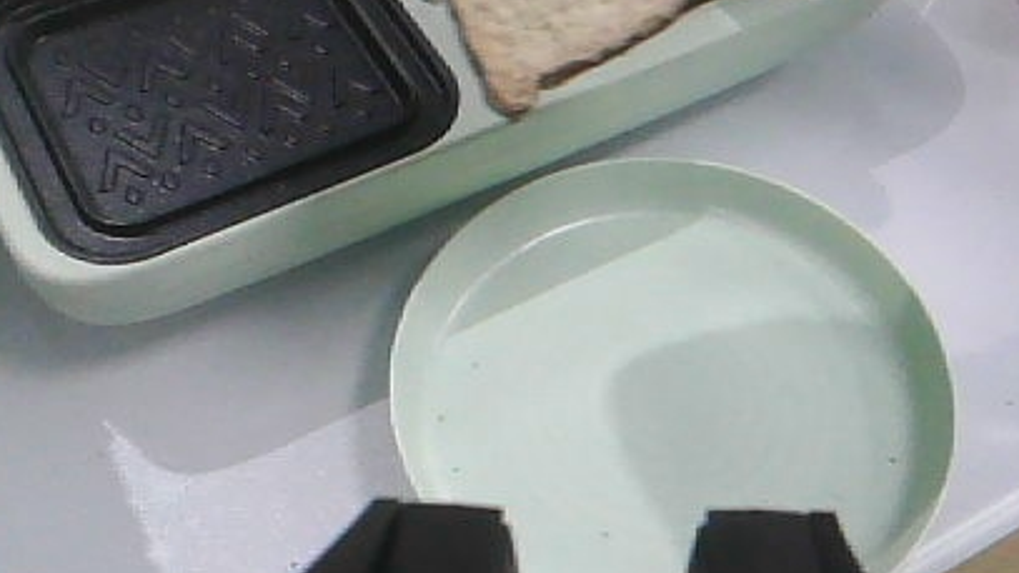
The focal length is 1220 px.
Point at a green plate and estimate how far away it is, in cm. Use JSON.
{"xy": [644, 346], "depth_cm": 42.3}
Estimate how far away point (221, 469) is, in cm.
39.6
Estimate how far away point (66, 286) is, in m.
0.361
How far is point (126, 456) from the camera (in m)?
0.396
